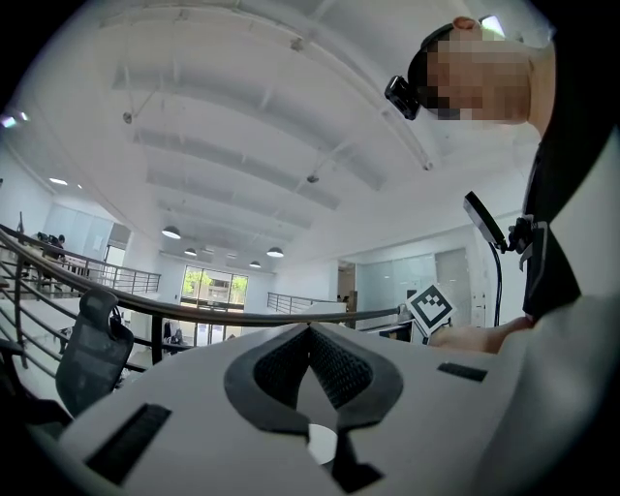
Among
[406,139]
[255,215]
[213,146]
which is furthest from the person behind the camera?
[255,215]

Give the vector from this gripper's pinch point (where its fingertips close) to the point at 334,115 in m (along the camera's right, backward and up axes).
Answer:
(0.372, -1.767, 2.242)

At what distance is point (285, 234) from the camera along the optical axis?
6348 millimetres

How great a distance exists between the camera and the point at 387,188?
3.12 m

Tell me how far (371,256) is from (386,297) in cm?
159.4

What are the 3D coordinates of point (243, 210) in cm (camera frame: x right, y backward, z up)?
(-237.3, -477.5, 137.3)

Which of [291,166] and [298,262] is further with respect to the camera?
[298,262]

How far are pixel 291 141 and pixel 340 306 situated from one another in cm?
385.2

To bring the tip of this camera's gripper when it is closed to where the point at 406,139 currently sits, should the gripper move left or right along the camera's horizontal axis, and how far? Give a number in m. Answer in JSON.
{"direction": "right", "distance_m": 1.541}

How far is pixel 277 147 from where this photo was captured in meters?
2.65

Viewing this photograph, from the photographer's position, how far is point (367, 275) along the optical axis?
545.7 cm

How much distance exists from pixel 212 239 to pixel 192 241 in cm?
104.4

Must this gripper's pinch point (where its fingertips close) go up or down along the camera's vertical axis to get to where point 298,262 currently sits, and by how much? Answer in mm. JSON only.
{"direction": "down", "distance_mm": 421}

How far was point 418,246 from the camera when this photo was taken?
3585 mm

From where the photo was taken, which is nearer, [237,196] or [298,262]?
[237,196]

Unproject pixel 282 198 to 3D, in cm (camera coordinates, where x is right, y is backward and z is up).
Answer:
(-88.5, -428.8, 158.3)

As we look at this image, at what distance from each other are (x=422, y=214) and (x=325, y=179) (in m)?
2.34

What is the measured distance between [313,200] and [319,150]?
5.363 ft

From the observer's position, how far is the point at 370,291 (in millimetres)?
5229

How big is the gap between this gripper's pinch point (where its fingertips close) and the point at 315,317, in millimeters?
1114

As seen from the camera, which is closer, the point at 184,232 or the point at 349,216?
the point at 349,216

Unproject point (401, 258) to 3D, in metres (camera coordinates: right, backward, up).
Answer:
(3.074, -4.534, -0.288)

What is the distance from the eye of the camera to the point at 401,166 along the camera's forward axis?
102.43 inches

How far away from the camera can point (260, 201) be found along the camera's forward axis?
4.53 metres

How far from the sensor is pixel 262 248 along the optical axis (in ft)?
23.74

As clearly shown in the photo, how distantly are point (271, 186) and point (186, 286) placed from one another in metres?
6.08

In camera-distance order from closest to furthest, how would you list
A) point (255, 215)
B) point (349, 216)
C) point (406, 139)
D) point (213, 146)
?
point (406, 139) < point (213, 146) < point (349, 216) < point (255, 215)
